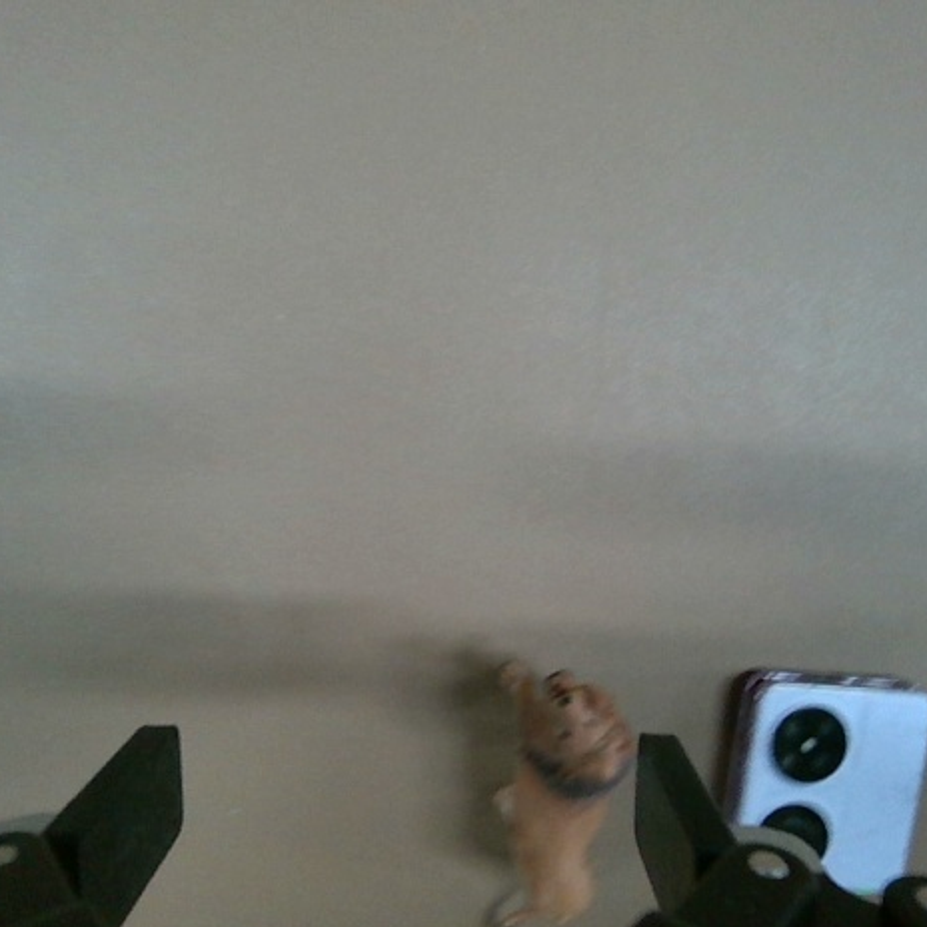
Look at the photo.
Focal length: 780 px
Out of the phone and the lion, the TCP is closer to the lion.
